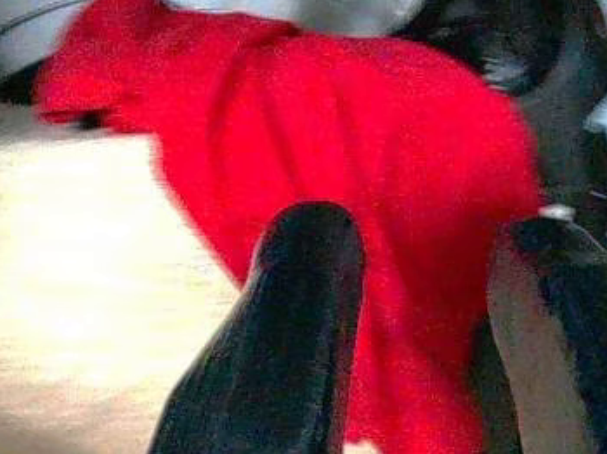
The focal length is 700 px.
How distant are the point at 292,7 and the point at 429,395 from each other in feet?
1.68

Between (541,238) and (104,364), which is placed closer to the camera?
(541,238)

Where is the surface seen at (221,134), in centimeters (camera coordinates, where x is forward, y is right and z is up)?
(30.1, -3.6, 4.0)

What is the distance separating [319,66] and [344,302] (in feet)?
0.80

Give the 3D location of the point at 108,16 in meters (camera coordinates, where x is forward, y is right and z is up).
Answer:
(0.333, -0.093, 0.100)

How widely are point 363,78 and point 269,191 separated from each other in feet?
0.21

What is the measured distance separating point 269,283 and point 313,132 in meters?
0.23

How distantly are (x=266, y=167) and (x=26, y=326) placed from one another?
15.3 centimetres

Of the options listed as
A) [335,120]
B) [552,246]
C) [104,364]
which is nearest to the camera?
[552,246]

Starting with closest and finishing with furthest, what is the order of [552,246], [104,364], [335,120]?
[552,246] → [335,120] → [104,364]

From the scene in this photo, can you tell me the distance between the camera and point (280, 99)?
30.3cm

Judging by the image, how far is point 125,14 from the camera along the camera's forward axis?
33.4 cm

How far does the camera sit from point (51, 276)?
1.127 ft

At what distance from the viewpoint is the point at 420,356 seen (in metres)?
0.31

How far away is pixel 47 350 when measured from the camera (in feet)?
1.21

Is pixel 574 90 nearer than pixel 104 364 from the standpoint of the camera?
Yes

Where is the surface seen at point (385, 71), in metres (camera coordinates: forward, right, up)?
(0.306, 0.036, 0.069)

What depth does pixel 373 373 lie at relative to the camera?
1.018ft

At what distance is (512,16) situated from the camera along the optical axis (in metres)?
0.34

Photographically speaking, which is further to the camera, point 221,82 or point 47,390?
point 47,390

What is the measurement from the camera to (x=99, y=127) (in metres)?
0.32

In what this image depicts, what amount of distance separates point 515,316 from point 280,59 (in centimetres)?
24.0

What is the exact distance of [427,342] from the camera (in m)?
0.31
